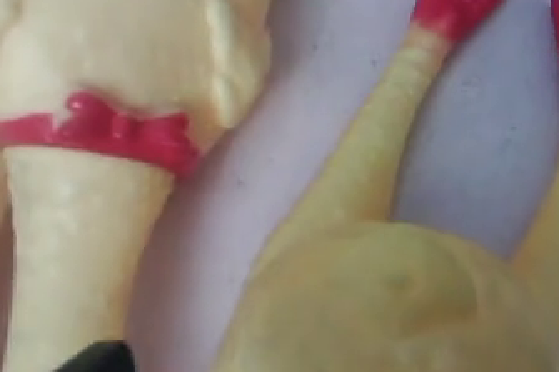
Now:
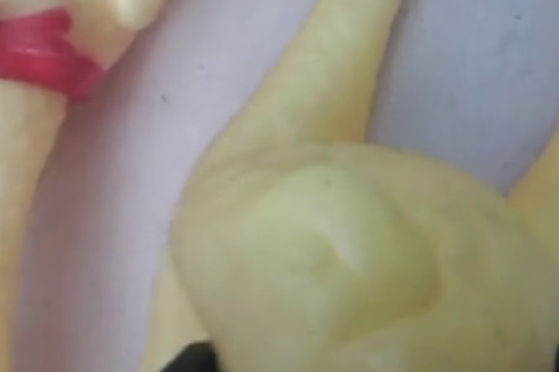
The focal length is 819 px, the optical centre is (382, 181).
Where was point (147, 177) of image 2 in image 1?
[222, 242]
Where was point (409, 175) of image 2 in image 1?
[423, 233]
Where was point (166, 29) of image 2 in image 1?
[243, 130]
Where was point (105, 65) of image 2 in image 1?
[201, 156]
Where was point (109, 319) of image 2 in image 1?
[187, 351]
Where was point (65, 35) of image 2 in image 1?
[184, 132]
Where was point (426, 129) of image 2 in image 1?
[439, 213]
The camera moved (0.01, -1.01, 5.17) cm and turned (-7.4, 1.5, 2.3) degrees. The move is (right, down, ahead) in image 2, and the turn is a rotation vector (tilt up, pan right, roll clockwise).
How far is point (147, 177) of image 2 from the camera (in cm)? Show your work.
Same point in image 1: (222, 242)
Lens distortion: small
Corrected for the turn = (222, 242) rotated by (7.4, -1.5, -2.3) degrees = (200, 143)
Parallax in x = 200 - 147 = 53 px
Pixels from centre = 200 - 382 = -182 px
Depth = (focal length · move right - pixels from centre · move ahead) / parallax = (819 · 0.01 - (-182) · 5.17) / 53 = (8.19 - (-940.94)) / 53 = 949.13 / 53 = 17.9 cm
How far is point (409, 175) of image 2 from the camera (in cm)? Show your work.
Same point in image 1: (423, 233)
Lens distortion: small
Corrected for the turn = (423, 233) rotated by (7.4, -1.5, -2.3) degrees = (401, 126)
Parallax in y = 126 - 175 = -49 px
Pixels from centre = 126 - 181 = -55 px
Depth = (focal length · move down - pixels from centre · move ahead) / parallax = (819 · (-1.01) - (-55) · 5.17) / (-49) = (-827.19 - (-284.35)) / (-49) = -542.84 / (-49) = 11.1 cm
